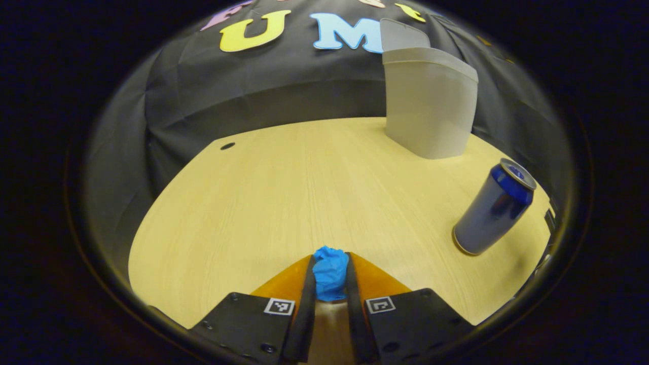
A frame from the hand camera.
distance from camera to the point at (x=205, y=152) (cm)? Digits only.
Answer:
47.9
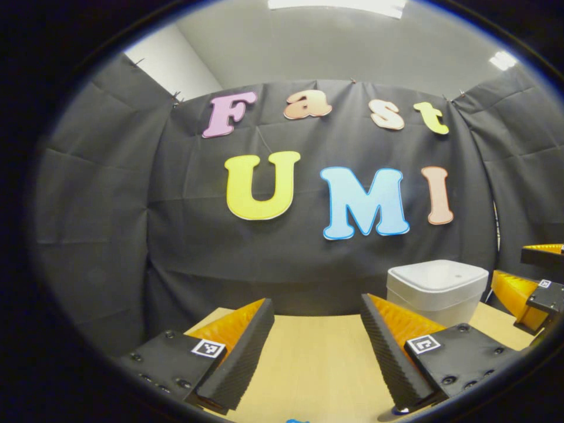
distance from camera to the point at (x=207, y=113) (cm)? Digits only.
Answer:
97.8
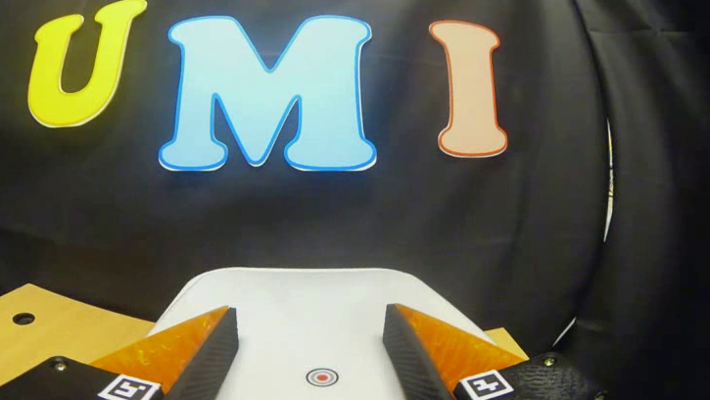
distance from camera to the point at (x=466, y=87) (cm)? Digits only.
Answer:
52.9
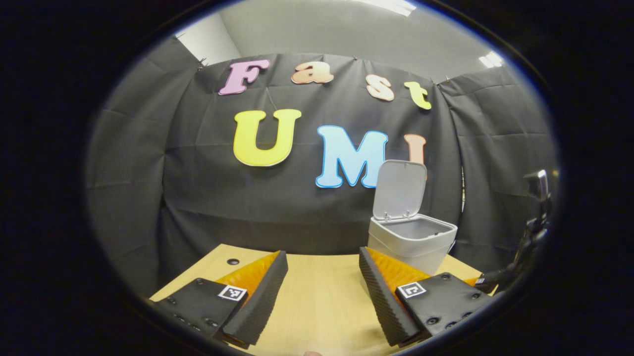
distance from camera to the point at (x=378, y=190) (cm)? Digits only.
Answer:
46.7
